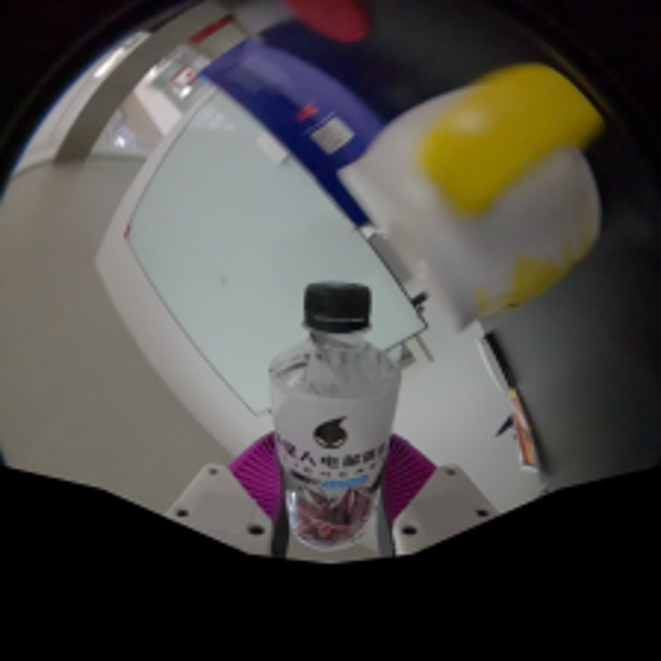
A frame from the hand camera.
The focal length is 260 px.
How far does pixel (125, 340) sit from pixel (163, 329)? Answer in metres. Approx. 0.45 metres.
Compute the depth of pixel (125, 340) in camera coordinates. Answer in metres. Approx. 1.52 metres.
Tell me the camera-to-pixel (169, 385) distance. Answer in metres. Approx. 1.70 metres.
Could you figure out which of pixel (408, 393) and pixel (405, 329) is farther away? Pixel (408, 393).
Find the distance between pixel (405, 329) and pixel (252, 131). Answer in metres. Approx. 0.87 metres.
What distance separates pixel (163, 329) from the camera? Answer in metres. Approx. 1.51 metres.
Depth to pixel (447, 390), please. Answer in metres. Approx. 1.37 metres.
